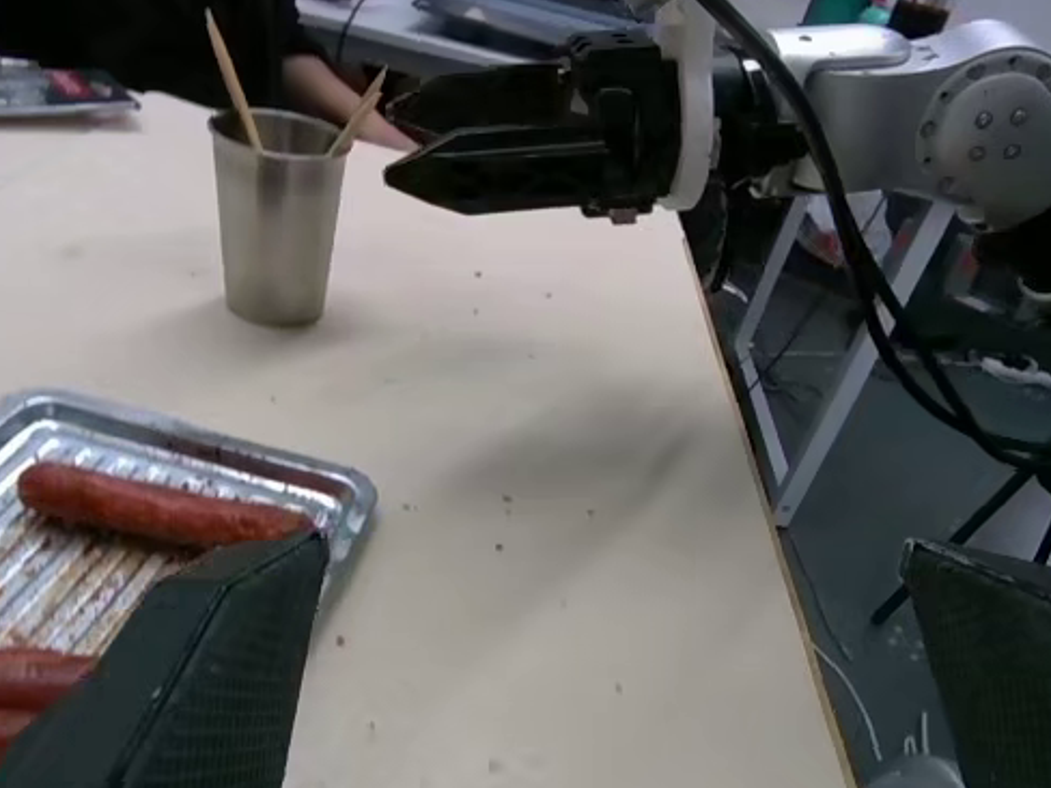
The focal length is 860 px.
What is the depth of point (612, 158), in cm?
29.7
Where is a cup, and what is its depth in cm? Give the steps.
Pixel: (281, 214)
Edges: (278, 110), (278, 326)
Apparent size = 326 - 110 = 216 px
Actual size ≈ 10.8 cm
Distance = focal length × actual size / apparent size = 860 × 10.8 / 216 = 43.0 cm
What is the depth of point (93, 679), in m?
0.064
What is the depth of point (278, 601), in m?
0.084
